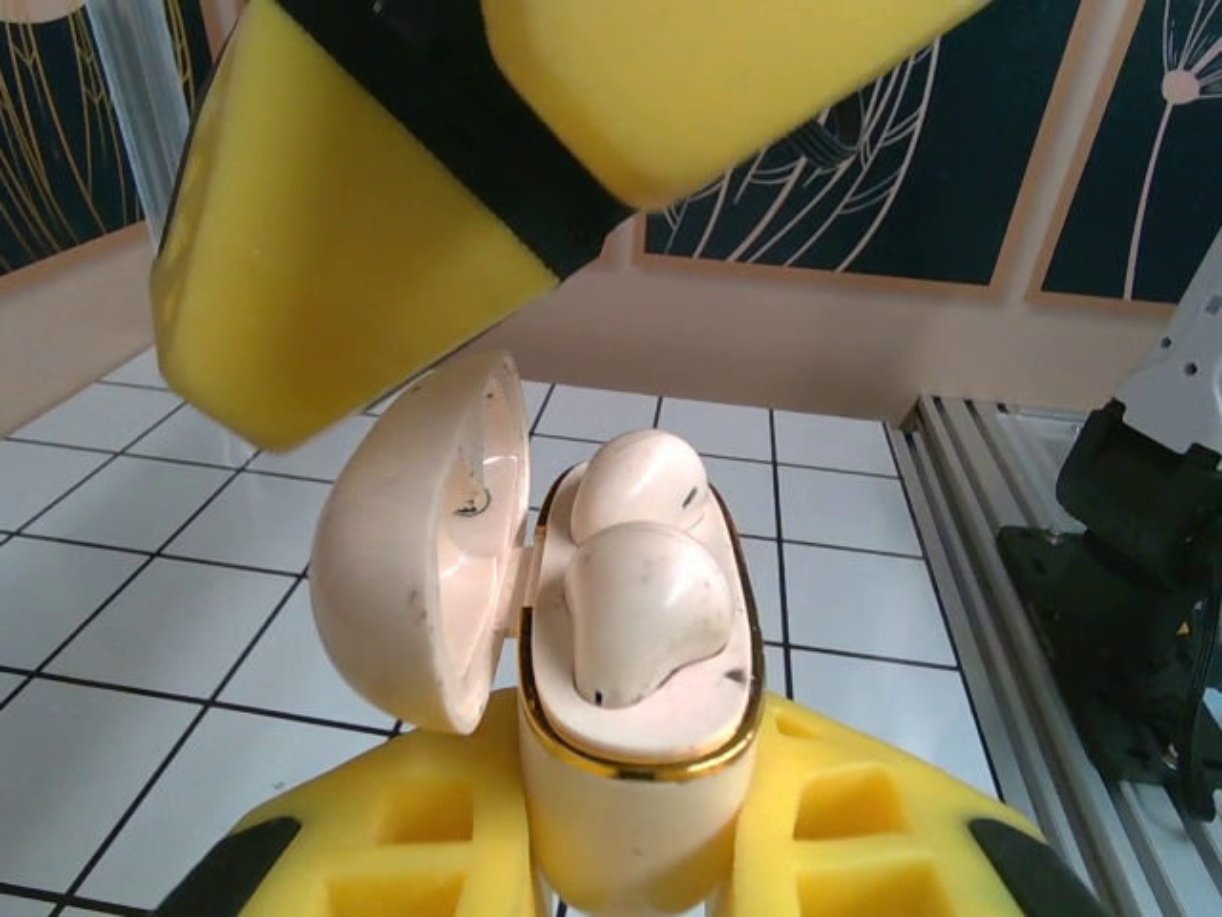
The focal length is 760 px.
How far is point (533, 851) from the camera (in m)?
0.069
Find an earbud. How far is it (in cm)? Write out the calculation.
Location: (652, 602)
Edge pixels: (641, 522), (658, 686)
Size in the image = sqrt((658 - 641)**2 + (686 - 522)**2) = 165 px
Real size ~ 1.4 cm
Distance = focal length * real size / size in the image = 760 * 1.4 / 165 = 6.4 cm
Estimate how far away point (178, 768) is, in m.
0.356
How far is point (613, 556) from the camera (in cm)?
6.4
